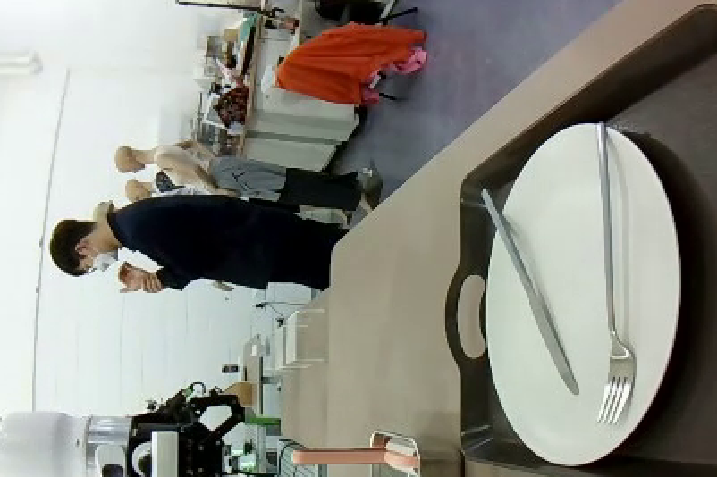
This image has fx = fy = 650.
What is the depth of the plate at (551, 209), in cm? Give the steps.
Real size ≈ 23.0 cm
Opposite edges: (564, 463), (598, 161)
Size in pixels = sqrt((598 - 564)^2 + (463 - 161)^2) = 304 px
Depth = focal length * real size / size in pixels = 650 * 23.0 / 304 = 49.2 cm
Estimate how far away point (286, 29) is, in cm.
370.4
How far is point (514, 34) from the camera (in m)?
2.349
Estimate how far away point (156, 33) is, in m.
4.080
